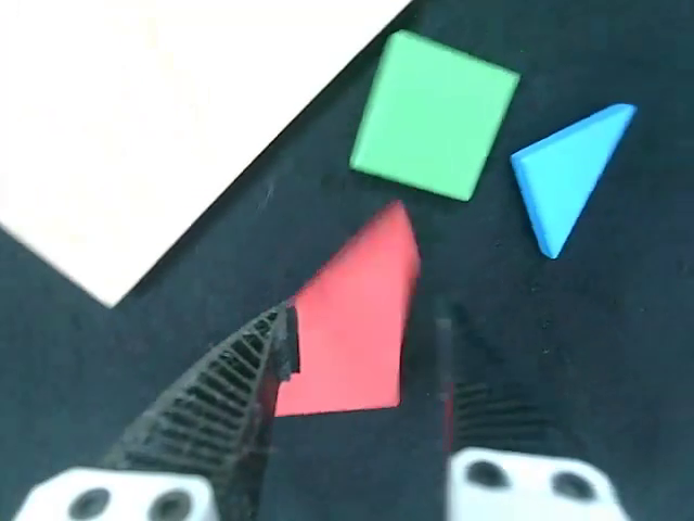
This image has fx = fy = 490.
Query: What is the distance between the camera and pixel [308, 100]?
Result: 135 millimetres
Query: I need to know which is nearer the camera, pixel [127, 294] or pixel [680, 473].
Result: pixel [127, 294]
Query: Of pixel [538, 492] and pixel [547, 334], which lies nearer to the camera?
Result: pixel [538, 492]
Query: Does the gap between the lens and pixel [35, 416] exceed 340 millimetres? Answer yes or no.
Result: no
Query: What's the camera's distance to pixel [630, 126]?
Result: 151 millimetres
